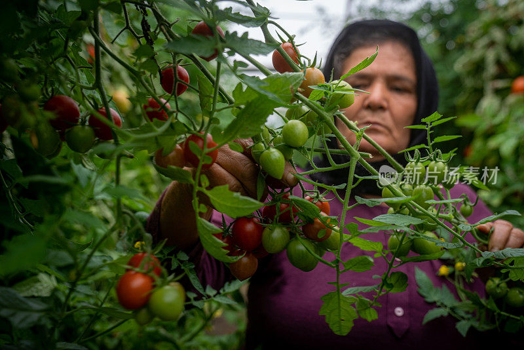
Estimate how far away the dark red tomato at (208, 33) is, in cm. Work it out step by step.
Edge pixels: (204, 21), (204, 60)
True size ~ 3.5 cm
Size in the image = 60 - 21 = 39 px
Focal length ~ 350 px
Depth = focal length * true size / size in the image = 350 * 3.5 / 39 = 31.4 cm
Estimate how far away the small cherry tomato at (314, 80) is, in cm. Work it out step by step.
Edge pixels: (301, 93), (323, 74)
True size ~ 2.8 cm
Size in the image = sqrt((323 - 301)**2 + (93 - 74)**2) = 29 px
Depth = focal length * true size / size in the image = 350 * 2.8 / 29 = 33.8 cm
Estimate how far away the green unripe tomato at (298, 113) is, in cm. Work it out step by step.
Edge pixels: (285, 116), (308, 109)
True size ~ 2.3 cm
Size in the image = sqrt((308 - 285)**2 + (116 - 109)**2) = 24 px
Depth = focal length * true size / size in the image = 350 * 2.3 / 24 = 33.5 cm
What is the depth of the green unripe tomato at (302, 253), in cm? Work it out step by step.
Edge pixels: (303, 238), (303, 271)
True size ~ 3.0 cm
Size in the image = 271 - 238 = 33 px
Depth = focal length * true size / size in the image = 350 * 3.0 / 33 = 31.8 cm
